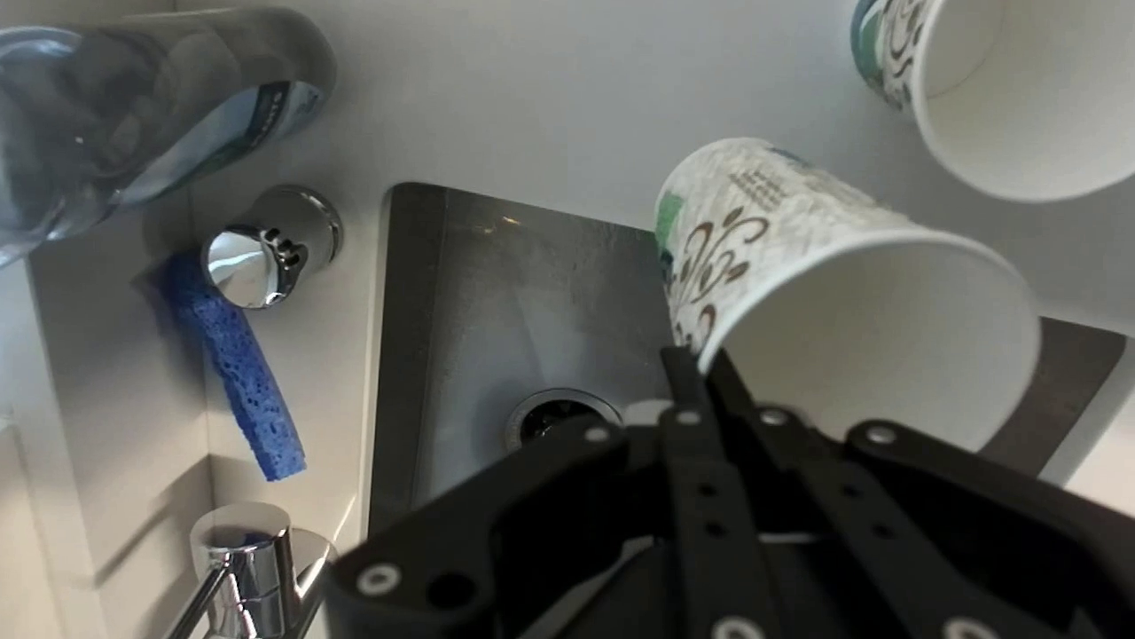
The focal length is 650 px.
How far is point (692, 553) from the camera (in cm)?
8.3
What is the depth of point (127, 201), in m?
0.196
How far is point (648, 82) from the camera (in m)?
0.297
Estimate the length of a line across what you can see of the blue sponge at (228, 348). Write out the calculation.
Real size: about 12.6 cm
Edges: (176, 256), (298, 472)
Size in the image = sqrt((298 - 176)^2 + (472 - 256)^2) = 248 px
